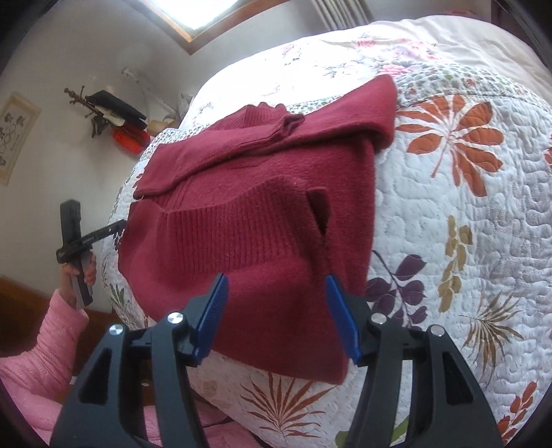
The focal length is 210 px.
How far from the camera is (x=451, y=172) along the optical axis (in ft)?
0.50

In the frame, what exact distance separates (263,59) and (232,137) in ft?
3.22

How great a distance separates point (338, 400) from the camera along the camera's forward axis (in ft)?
0.43

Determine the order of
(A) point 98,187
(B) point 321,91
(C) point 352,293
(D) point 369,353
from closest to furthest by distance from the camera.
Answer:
(D) point 369,353, (C) point 352,293, (B) point 321,91, (A) point 98,187

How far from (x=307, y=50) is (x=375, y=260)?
3.211 feet

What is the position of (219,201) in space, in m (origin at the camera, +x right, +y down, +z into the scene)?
(-0.065, -0.029, 0.231)

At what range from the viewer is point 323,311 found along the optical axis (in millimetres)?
146

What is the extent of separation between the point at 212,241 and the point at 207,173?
0.11 m

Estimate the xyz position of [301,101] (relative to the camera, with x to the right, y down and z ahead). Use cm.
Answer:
(7.5, -39.6, 58.1)

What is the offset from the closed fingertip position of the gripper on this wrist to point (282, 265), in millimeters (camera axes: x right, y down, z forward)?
(3, -6, 34)

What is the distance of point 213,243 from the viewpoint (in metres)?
0.21

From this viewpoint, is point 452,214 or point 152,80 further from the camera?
point 152,80

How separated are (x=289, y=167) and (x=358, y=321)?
154mm

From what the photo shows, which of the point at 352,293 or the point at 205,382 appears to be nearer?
the point at 352,293

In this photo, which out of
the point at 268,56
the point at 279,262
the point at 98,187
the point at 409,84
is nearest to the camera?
the point at 279,262

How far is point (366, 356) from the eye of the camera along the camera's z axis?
6.1cm

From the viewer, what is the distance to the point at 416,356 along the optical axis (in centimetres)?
6.0

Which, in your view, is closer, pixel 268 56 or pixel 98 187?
pixel 268 56

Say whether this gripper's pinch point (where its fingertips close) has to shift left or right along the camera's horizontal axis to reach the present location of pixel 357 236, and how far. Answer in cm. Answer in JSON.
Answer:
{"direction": "right", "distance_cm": 5.9}

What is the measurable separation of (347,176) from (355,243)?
2.21 inches

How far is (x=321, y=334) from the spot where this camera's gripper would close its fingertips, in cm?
5.5

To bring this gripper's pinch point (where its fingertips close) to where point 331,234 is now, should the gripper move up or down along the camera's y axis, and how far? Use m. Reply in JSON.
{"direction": "up", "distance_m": 0.032}

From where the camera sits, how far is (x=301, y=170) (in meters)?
0.19

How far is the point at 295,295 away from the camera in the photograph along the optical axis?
6.12 inches

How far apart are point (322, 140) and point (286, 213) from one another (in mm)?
84

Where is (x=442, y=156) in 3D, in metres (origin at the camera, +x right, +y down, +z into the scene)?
(0.160, -0.069, 0.151)

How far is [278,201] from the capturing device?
17.2cm
